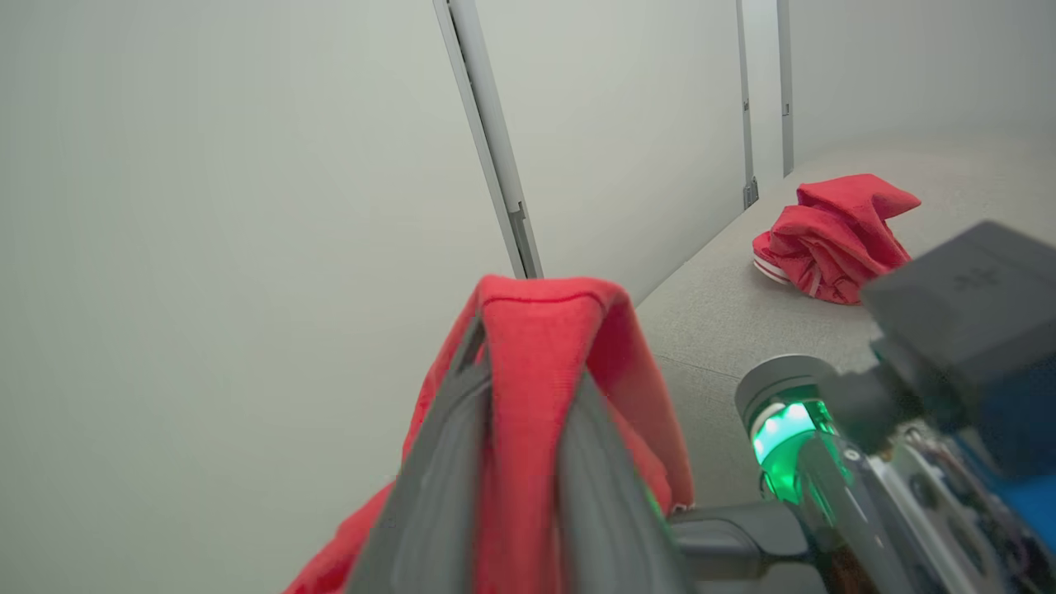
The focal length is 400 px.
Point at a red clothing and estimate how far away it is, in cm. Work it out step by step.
Location: (830, 246)
Endpoints: (811, 296), (866, 174)
Apparent size = √((866 − 811)² + (296 − 174)²) = 134 px
Actual size ≈ 14.5 cm
Distance from the camera = focal length × actual size / apparent size = 400 × 14.5 / 134 = 43.3 cm
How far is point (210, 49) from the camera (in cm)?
42.8
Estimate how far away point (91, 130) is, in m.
0.37
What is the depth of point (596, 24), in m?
0.82
